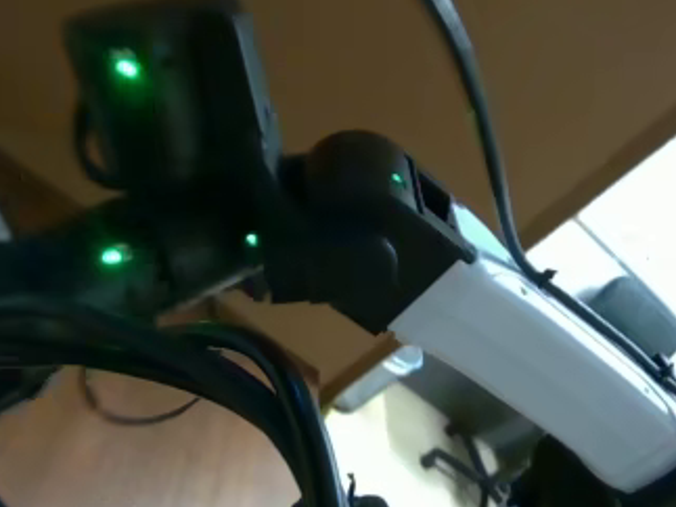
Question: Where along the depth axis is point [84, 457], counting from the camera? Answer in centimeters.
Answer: About 66 centimeters.

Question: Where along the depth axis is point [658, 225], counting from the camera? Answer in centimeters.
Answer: About 267 centimeters.

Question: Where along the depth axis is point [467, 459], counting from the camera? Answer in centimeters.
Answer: About 307 centimeters.

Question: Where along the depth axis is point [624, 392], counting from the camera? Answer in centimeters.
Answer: About 33 centimeters.

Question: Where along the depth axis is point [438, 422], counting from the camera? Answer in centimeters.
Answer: About 315 centimeters.

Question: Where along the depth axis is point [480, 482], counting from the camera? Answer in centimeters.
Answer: About 295 centimeters.

